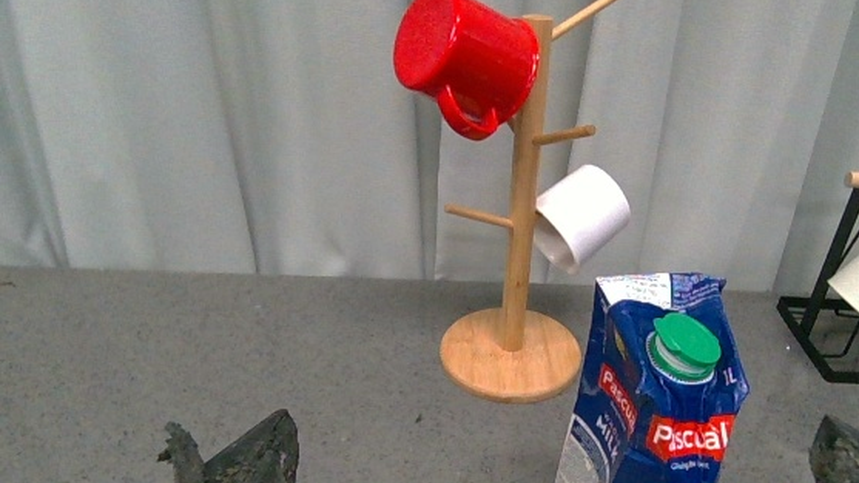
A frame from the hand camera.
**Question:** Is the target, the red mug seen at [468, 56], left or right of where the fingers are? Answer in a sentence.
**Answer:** To grasp the red mug seen at [468, 56], the jaws have to slide left.

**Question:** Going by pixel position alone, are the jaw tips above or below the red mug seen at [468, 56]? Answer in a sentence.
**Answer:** In the frame, the jaw tips are below the red mug seen at [468, 56].

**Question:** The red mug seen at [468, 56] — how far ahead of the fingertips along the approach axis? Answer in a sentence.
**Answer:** Only counting the approach direction, the red mug seen at [468, 56] is forward of the fingertip plane by 32.4 cm.

